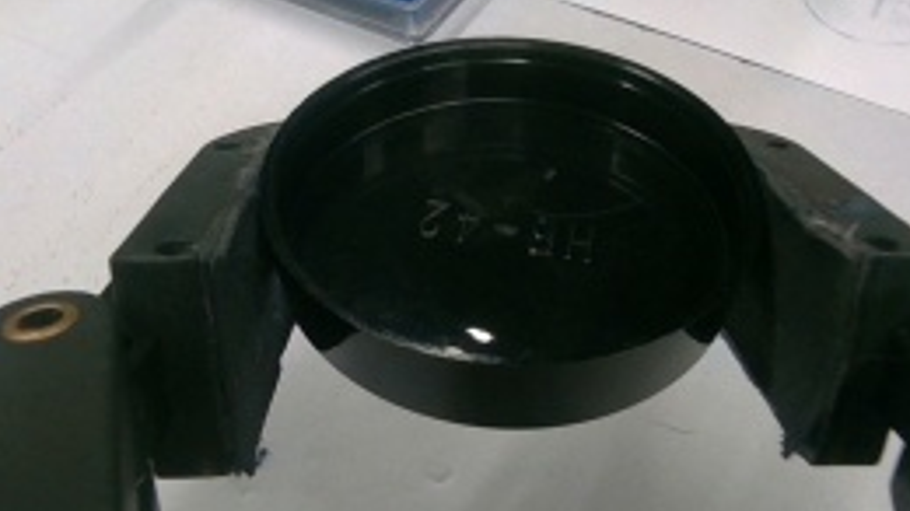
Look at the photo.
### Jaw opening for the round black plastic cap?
around 2.3 inches

